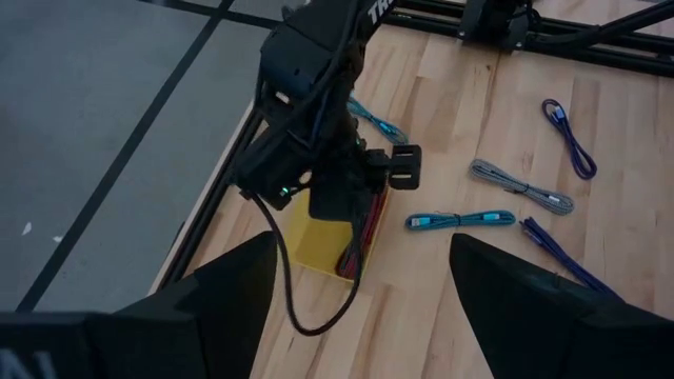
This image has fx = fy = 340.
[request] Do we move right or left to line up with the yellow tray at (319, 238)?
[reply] Should be left.
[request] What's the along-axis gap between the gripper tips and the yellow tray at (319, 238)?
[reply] Looks like 394 millimeters.
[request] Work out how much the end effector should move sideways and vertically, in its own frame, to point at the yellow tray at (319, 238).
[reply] Move 43 millimeters left and 201 millimeters down.
